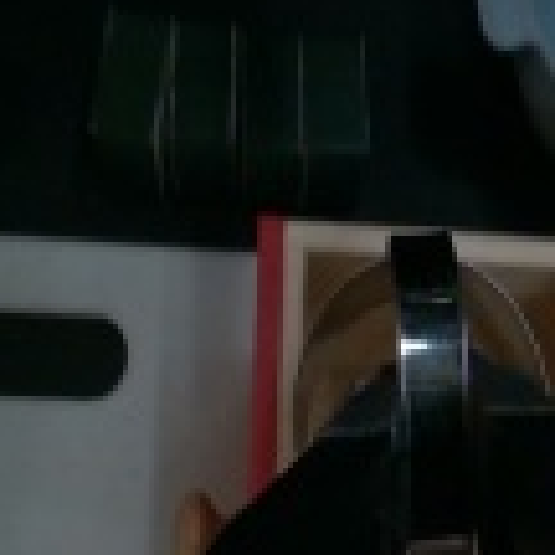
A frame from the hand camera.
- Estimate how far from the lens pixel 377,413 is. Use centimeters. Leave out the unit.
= 12
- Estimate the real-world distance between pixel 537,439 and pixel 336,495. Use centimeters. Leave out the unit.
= 3
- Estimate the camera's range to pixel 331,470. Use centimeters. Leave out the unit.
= 10
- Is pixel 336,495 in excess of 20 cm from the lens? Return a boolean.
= False
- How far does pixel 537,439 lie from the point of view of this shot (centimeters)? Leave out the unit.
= 10
